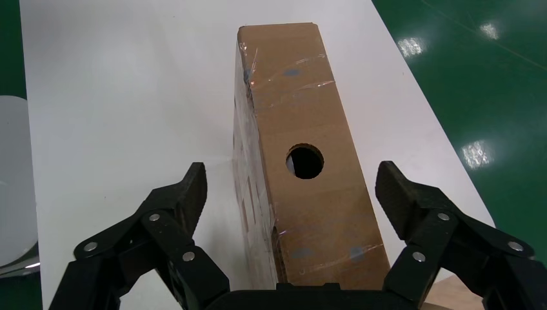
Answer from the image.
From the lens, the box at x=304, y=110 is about 5.7 in away.
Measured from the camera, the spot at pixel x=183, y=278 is 3.0 in away.
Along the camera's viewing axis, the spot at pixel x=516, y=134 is 16.6 in out.
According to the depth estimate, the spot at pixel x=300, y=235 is 4.9 in from the camera.
